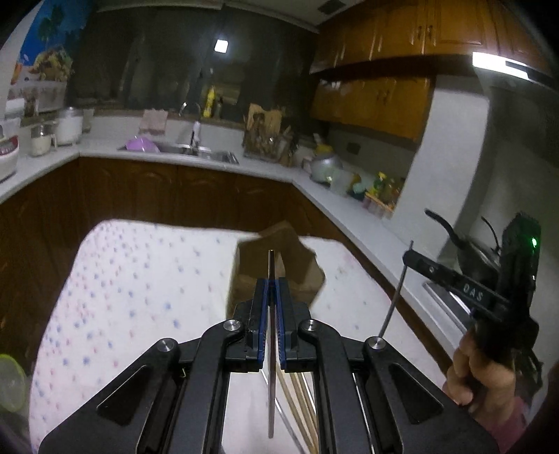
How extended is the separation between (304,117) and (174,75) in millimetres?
1246

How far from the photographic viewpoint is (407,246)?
2.746 ft

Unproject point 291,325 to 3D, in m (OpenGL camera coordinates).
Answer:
(0.009, -0.039, -0.080)

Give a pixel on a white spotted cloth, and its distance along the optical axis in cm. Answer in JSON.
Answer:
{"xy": [140, 279], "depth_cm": 37.5}

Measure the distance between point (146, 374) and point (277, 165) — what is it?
1686 millimetres

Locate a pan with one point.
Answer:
[465, 251]

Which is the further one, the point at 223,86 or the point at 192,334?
the point at 223,86

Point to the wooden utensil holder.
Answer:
(280, 269)

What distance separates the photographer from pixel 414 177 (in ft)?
2.704

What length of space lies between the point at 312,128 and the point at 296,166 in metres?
0.455

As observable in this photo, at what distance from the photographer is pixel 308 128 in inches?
73.51

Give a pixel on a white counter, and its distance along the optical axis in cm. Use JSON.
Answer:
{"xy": [105, 150], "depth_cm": 98.4}

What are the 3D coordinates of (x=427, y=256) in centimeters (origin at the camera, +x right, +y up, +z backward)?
(67.6, -11.5, -73.3)

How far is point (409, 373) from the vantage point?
47mm

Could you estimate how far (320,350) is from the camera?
0.214 ft

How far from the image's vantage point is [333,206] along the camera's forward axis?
1.040 metres

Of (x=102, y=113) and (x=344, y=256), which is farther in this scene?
(x=102, y=113)

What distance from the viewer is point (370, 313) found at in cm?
46.9

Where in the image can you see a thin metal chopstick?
(271, 384)

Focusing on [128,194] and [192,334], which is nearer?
[192,334]

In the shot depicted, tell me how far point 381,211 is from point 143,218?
1.418 meters

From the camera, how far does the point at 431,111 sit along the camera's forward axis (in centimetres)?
68.8
